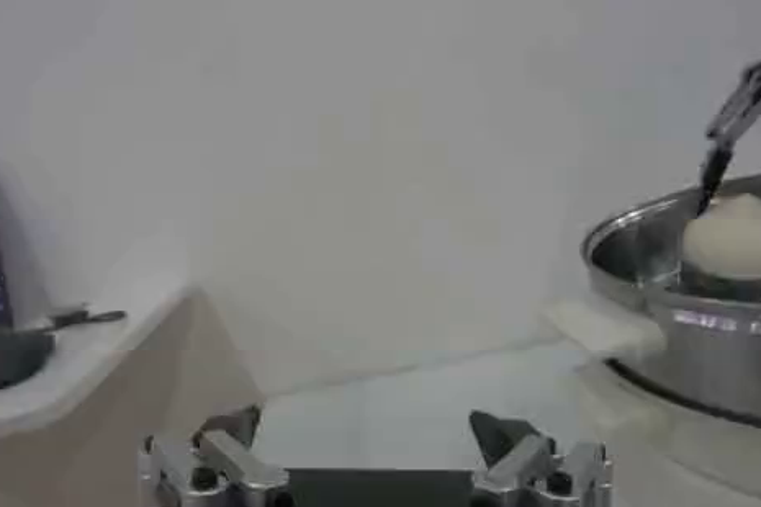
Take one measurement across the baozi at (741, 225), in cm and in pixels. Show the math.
True size: about 6.9 cm
Edges: (741, 195), (741, 278)
Size in pixels = 278 - 195 = 83 px
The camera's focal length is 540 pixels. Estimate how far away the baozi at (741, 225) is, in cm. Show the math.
Depth = focal length * true size / size in pixels = 540 * 6.9 / 83 = 44.9 cm
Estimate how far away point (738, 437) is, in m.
0.312
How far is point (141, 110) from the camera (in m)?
0.717
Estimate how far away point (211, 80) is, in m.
0.696
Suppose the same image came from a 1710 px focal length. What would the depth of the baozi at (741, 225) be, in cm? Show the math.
Depth = focal length * true size / size in pixels = 1710 * 6.9 / 83 = 142.2 cm
